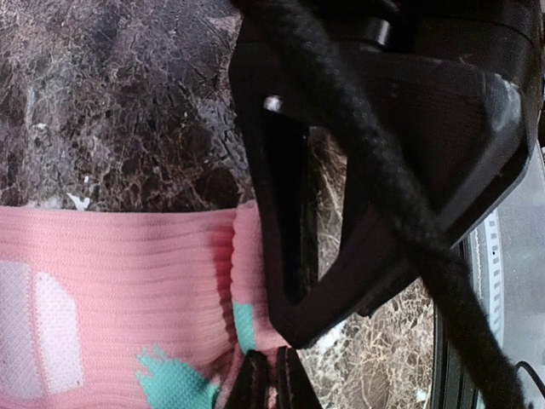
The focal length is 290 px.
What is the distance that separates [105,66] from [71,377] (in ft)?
0.37

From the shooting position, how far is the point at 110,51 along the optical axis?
0.10 m

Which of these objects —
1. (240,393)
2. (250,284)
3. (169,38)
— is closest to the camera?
(240,393)

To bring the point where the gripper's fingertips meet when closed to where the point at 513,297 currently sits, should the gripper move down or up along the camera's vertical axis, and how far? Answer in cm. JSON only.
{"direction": "down", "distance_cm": 4.0}

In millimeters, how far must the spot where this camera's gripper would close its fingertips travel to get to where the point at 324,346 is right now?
33

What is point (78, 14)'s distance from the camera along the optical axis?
9.2 centimetres

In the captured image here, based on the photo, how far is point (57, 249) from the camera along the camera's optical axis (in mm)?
77

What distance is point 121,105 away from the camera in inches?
3.81

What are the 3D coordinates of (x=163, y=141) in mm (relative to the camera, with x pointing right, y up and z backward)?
(-37, 24, -102)

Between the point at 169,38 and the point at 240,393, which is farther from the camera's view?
the point at 169,38

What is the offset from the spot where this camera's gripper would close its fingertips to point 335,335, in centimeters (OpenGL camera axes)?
(2.8, -0.3, -2.6)

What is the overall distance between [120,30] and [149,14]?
1.7 cm

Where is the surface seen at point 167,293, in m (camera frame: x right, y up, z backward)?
(-0.032, -0.028, -0.088)

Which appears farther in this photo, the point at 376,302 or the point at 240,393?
the point at 376,302

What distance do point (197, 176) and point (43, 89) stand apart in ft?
0.24

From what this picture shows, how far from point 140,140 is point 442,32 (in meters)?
0.10

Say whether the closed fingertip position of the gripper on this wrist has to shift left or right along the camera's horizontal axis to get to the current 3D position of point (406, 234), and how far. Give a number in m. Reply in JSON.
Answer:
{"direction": "right", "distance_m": 0.019}

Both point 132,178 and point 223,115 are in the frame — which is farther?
point 223,115

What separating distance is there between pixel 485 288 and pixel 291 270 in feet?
0.67

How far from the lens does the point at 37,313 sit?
68 millimetres

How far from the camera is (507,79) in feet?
0.09

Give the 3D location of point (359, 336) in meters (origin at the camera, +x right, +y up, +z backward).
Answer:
(0.044, -0.062, -0.124)

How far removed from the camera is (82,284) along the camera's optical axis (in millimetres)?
78

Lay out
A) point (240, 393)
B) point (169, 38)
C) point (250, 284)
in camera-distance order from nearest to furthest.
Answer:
point (240, 393) < point (250, 284) < point (169, 38)

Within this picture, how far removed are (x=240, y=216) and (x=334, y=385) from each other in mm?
89

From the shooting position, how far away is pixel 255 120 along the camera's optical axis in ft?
0.23

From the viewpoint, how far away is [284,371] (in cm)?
7.4
